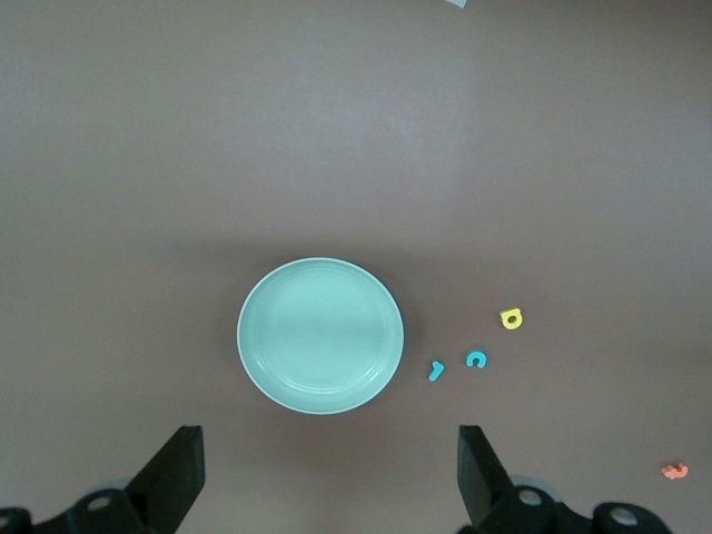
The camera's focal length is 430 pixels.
The green plate at (320, 335) is how far from the camera? No need to be exact. Spell it out. twenty-one inches
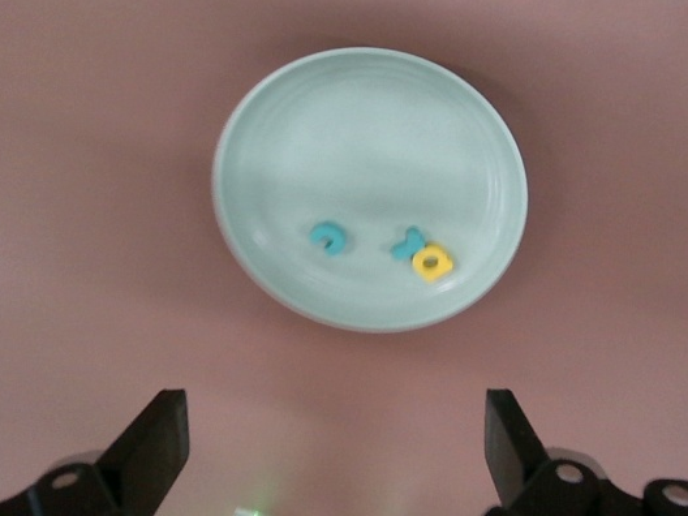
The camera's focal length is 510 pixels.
The round mint-green plate at (368, 112) is how far from the camera? No need to be exact. Spell it out. twelve inches
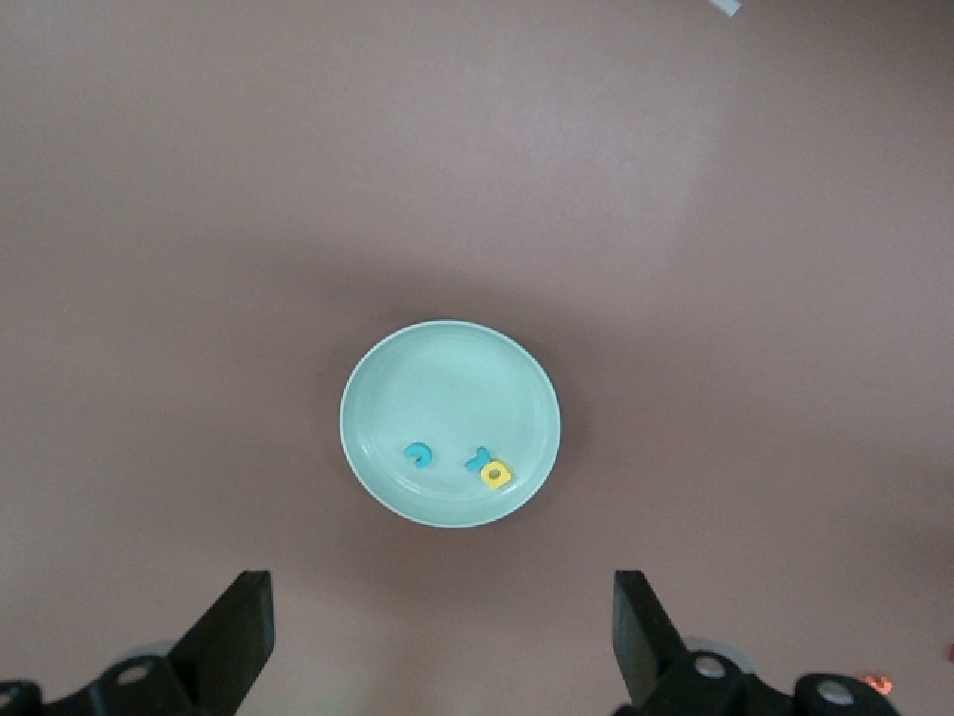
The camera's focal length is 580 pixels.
The green plate at (447, 373) is how far from the camera? No need to be exact. Spell it out. twenty-one inches
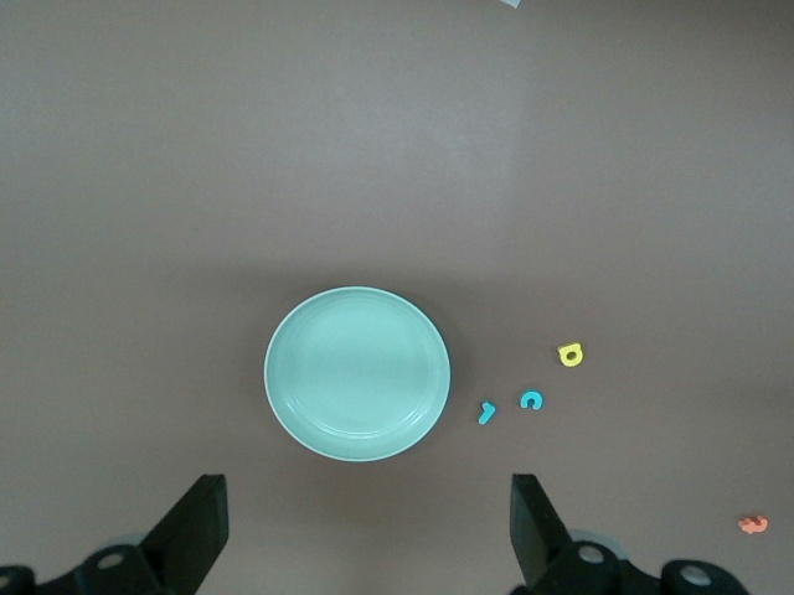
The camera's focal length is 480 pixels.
The green plate at (359, 371) is how far from the camera? No need to be exact. Spell it out. twenty-one inches
